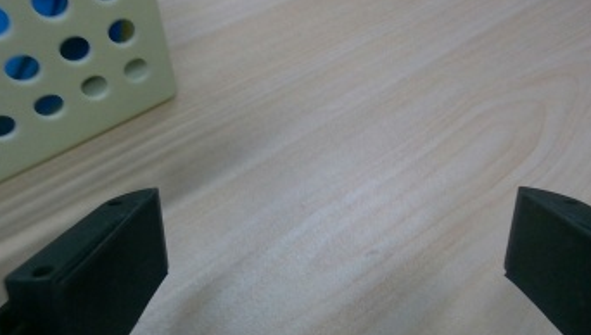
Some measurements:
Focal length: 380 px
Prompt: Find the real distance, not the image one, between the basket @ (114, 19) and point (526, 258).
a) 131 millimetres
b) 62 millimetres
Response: a)

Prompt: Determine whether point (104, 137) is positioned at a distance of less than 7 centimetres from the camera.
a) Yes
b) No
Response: b)

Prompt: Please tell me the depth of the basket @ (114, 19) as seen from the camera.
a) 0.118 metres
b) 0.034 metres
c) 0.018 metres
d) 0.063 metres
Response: a)

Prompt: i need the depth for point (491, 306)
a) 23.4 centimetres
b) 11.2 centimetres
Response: b)

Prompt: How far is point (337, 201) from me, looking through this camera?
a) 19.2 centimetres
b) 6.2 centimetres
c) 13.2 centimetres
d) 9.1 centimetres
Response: c)

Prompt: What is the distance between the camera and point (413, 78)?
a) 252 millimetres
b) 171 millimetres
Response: b)

